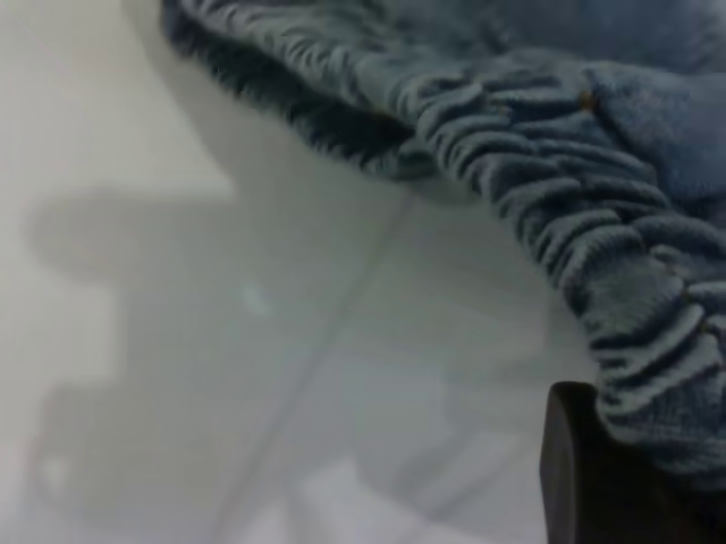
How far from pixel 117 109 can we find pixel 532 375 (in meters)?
0.210

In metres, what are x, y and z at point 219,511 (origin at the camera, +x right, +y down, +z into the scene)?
(-0.062, 0.095, 0.287)

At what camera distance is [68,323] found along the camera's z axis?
26.4cm

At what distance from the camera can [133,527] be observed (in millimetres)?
277

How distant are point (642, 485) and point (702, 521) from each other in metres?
0.016

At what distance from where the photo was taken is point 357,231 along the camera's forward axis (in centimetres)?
29.5

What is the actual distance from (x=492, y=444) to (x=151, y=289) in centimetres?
16.5

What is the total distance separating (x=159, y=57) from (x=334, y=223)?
93 mm

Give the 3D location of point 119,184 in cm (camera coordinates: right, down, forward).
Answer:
(-9.5, -3.6, 26.4)

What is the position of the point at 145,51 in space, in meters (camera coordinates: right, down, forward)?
(-0.084, -0.086, 0.263)

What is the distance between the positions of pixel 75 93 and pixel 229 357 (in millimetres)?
115

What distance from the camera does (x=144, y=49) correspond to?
26.3cm

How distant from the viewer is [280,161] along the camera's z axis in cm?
28.2

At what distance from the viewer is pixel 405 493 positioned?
0.309m

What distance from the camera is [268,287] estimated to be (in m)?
0.285

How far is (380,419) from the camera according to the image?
304 mm

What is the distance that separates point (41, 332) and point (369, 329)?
12.8cm

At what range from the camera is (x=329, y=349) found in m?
0.295
